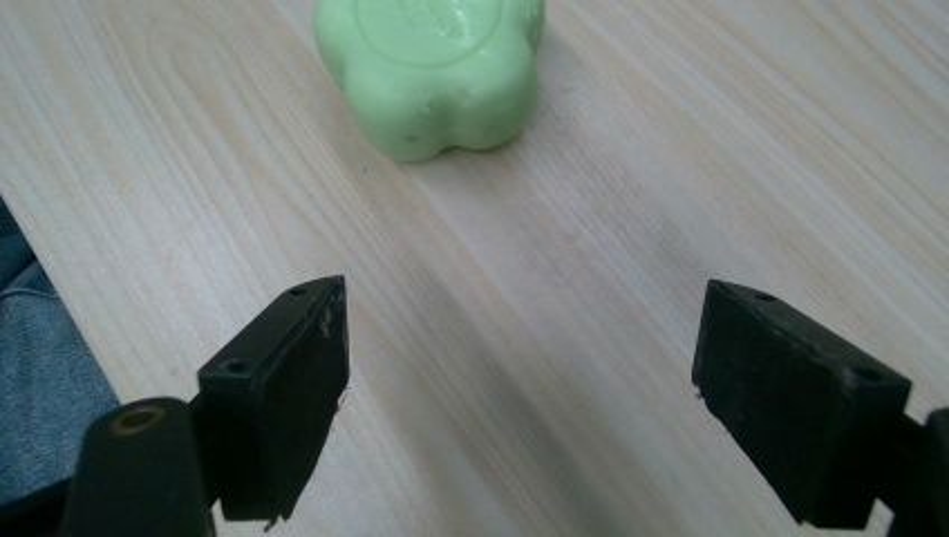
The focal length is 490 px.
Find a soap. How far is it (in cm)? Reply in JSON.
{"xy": [433, 68], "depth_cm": 12.1}
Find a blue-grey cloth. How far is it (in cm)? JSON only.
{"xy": [34, 379], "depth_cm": 21.9}
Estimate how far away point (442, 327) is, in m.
0.143
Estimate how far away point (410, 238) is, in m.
0.148
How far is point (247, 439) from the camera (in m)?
0.064
